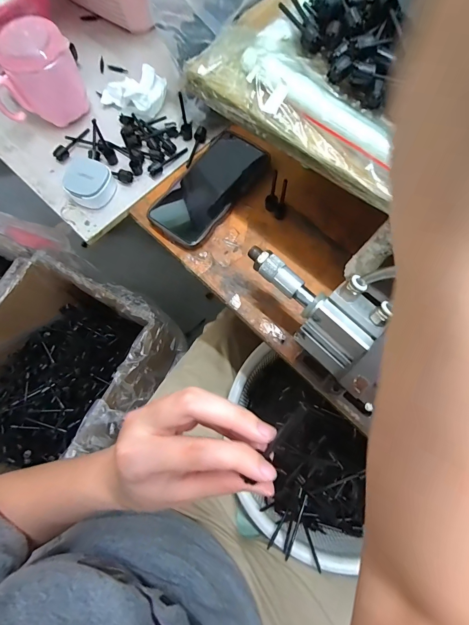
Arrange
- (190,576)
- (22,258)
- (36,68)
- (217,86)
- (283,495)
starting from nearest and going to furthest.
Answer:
(217,86)
(190,576)
(36,68)
(283,495)
(22,258)

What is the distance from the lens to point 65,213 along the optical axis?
40.0 centimetres

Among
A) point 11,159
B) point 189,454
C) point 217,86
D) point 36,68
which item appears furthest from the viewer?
point 11,159

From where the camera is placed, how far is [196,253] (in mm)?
382

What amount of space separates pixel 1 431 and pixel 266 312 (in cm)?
68.6

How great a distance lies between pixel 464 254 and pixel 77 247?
126.9cm

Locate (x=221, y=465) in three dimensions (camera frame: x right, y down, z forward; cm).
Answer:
(-0.7, 8.1, 16.8)

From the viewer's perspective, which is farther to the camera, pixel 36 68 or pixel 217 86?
pixel 36 68

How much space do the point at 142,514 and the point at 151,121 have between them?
1.675ft

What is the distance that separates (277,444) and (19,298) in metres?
0.60

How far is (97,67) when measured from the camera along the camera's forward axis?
0.47m

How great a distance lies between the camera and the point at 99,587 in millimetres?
215

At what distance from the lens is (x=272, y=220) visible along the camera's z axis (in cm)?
39.0

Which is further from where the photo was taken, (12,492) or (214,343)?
(214,343)

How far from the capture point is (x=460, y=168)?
74 millimetres

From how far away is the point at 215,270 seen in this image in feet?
1.23

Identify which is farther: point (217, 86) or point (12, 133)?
point (12, 133)

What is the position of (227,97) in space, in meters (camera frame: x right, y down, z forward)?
(-0.006, -0.189, 0.279)

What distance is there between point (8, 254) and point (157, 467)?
722 millimetres

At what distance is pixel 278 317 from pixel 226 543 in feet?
0.96

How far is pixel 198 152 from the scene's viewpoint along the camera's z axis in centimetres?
41.9

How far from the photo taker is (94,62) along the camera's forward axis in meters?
0.47

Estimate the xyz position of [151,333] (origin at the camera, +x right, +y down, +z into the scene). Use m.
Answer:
(-0.164, 0.041, 0.624)
